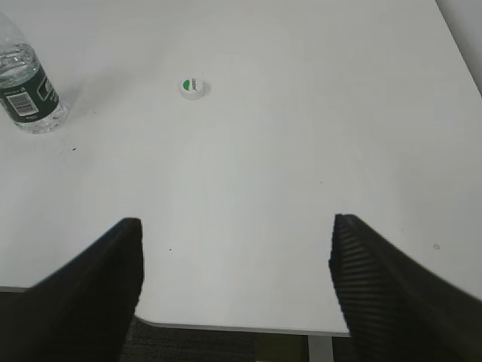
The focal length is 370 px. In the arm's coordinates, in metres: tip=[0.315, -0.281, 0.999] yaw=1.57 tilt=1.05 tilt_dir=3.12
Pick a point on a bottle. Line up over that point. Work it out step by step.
Bottle: pixel (28, 98)
Spot straight below the gripper: (225, 360)
Gap right in the image ≈ -0.217 m
Gap up in the image ≈ 0.253 m
Image right, in the arm's axes = (cos(yaw), sin(yaw)) = (cos(1.57), sin(1.57)) = (0.001, 1.000)
Image up, in the arm's axes = (-sin(yaw), cos(yaw)) = (-1.000, 0.001)
Move = gap right · image right + gap up · image up = -0.217 · (0.001, 1.000) + 0.253 · (-1.000, 0.001) = (-0.253, -0.217) m
New position = tip + move = (0.315, -0.281) + (-0.253, -0.217) = (0.062, -0.498) m
Distance to move = √((-0.253)² + (-0.217)²) = 0.333 m
Lined up already (within 0.02 m)? 0.333 ≥ 0.02, so no
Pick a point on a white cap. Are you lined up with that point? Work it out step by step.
White cap: pixel (191, 87)
Spot straight below the gripper: (225, 360)
Gap right in the image ≈ -0.048 m
Gap up in the image ≈ 0.321 m
Image right, in the arm's axes = (cos(yaw), sin(yaw)) = (cos(1.57), sin(1.57)) = (0.001, 1.000)
Image up, in the arm's axes = (-sin(yaw), cos(yaw)) = (-1.000, 0.001)
Move = gap right · image right + gap up · image up = -0.048 · (0.001, 1.000) + 0.321 · (-1.000, 0.001) = (-0.321, -0.048) m
New position = tip + move = (0.315, -0.281) + (-0.321, -0.048) = (-0.006, -0.329) m
Distance to move = √((-0.321)² + (-0.048)²) = 0.325 m
Lined up (within 0.02 m)? 0.325 ≥ 0.02, so no
